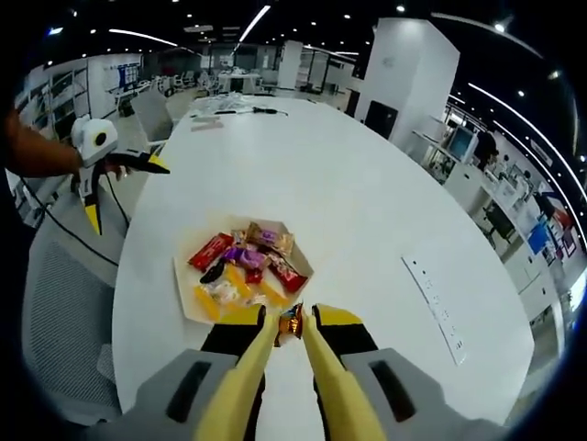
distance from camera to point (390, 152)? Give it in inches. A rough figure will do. 35 inches
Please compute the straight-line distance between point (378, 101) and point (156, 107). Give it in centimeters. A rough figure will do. 287 centimeters
